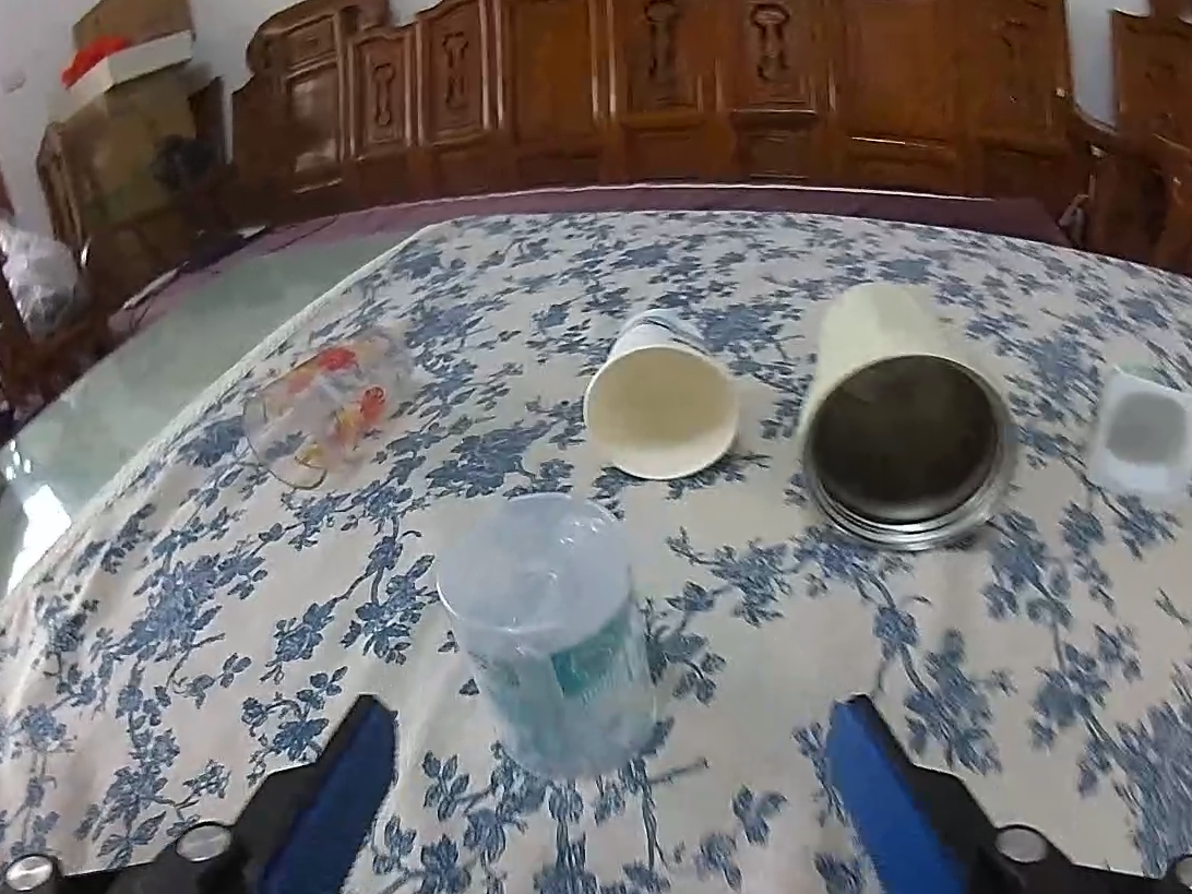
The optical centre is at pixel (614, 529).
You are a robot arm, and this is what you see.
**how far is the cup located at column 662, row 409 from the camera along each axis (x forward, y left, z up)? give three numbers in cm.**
(31.4, -2.3, 5.8)

